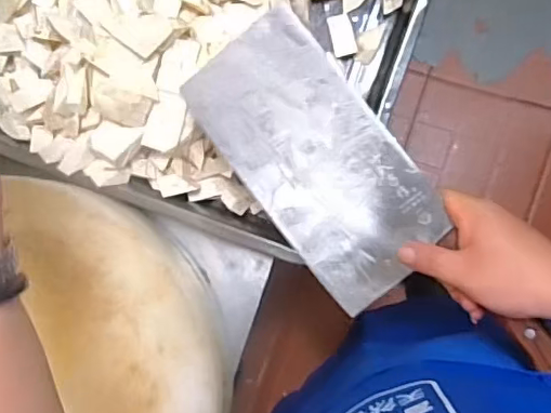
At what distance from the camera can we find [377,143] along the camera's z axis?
473 mm

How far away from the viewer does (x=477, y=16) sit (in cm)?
127.6

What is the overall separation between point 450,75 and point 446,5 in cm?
14.7

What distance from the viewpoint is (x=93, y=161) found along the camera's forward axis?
59.5 centimetres

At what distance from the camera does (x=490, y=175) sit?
1.273m

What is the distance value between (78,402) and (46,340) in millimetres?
63

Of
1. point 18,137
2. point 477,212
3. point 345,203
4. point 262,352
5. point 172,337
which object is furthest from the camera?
point 262,352

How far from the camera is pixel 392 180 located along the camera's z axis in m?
0.471

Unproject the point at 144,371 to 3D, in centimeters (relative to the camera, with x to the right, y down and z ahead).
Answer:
(-11.6, 14.6, 53.4)

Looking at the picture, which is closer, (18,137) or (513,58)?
(18,137)

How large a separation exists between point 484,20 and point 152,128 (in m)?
0.956

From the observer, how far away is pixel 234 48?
1.608 ft

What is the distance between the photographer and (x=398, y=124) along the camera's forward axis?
128.4 cm

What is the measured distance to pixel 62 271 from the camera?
54.0 cm

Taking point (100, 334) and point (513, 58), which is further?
point (513, 58)

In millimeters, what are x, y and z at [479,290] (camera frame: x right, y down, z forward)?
(144, 59, 428)

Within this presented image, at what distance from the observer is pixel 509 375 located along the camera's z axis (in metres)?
0.421

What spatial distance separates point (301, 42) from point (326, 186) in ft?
0.379

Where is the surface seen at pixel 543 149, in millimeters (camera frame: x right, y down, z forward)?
(562, -119, 1264)

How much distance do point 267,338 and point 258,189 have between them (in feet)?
2.700

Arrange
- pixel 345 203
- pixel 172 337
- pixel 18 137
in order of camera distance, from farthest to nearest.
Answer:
1. pixel 18 137
2. pixel 172 337
3. pixel 345 203

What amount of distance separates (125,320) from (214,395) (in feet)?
0.342

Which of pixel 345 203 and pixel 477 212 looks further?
pixel 345 203
